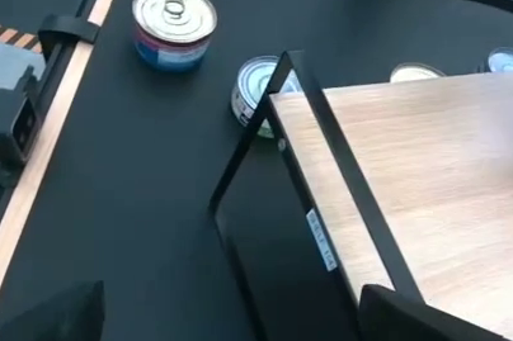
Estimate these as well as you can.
To point right at the white-topped can at pixel (255, 71), I need to shift 5 cm right and 6 cm up.
For pointing at the blue-and-red-labelled tin at pixel (177, 19), the required shift in the wrist image is up.
To grasp the blue-and-red-labelled tin at pixel (177, 19), the jaws have to slide left.
The approach depth from the fingertips to the blue-and-red-labelled tin at pixel (177, 19) is about 37 cm.
The camera sees the white-topped can at pixel (255, 71) at a depth of 42 cm.
